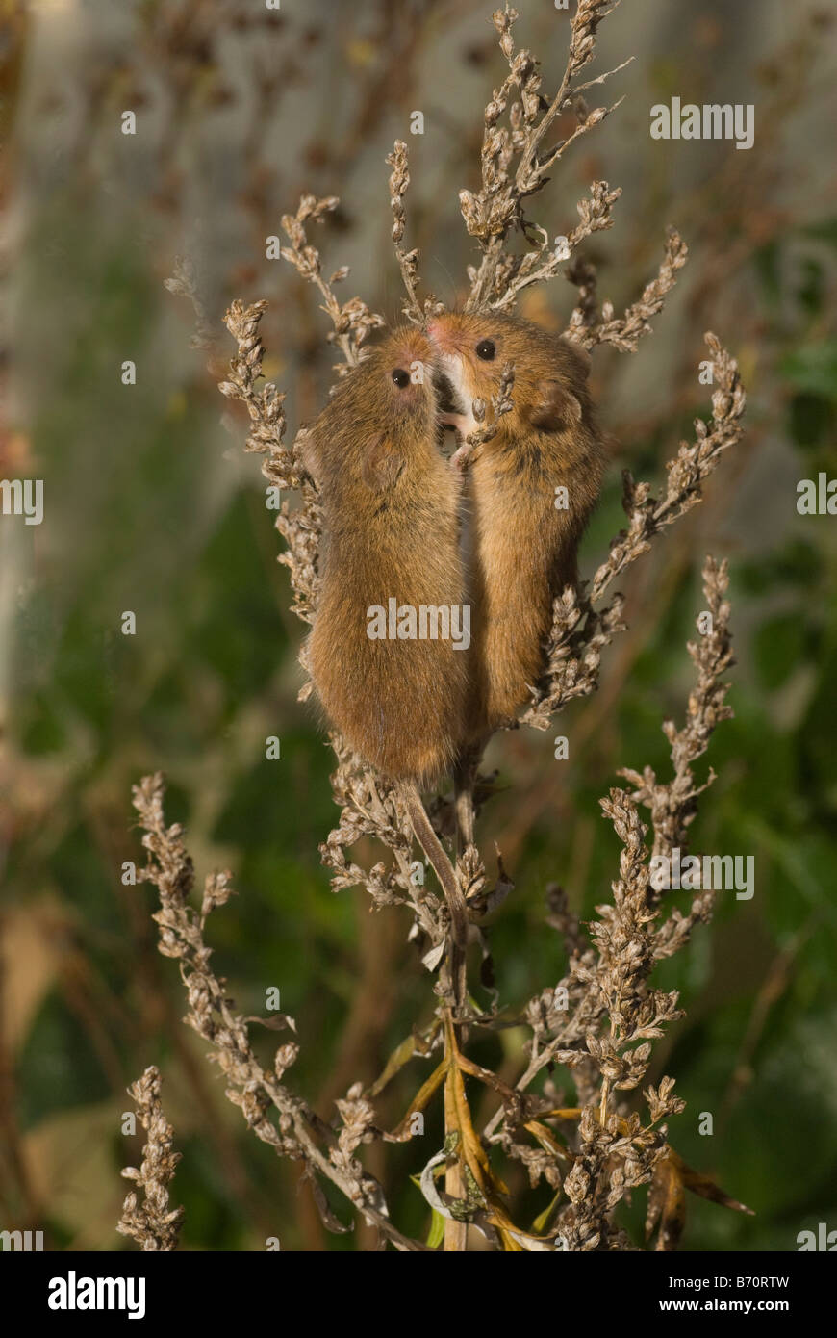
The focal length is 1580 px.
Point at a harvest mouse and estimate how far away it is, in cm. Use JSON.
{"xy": [394, 583], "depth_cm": 19.9}
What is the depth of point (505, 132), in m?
0.198
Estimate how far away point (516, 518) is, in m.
0.205
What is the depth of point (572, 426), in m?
0.211
